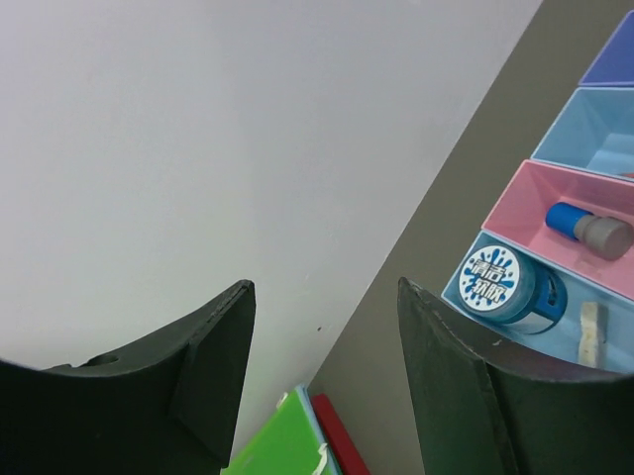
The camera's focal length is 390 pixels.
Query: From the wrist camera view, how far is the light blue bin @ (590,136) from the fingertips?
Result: Something like 34.9 cm.
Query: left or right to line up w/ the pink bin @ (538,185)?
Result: The answer is right.
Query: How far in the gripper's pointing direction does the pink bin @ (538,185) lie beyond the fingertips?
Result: The pink bin @ (538,185): 19.1 cm.
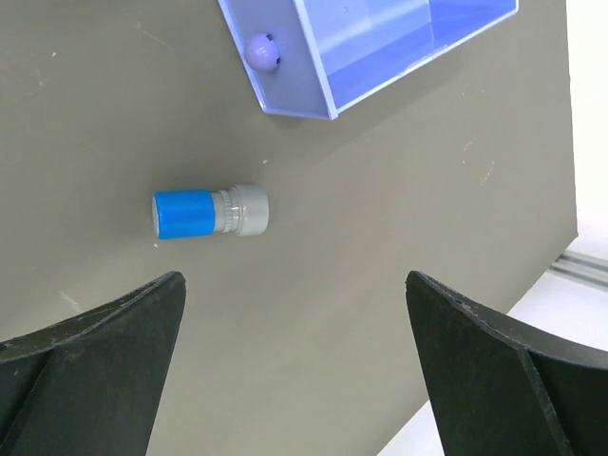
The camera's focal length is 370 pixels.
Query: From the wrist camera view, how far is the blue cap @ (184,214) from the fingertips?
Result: Something like 8.9 cm.
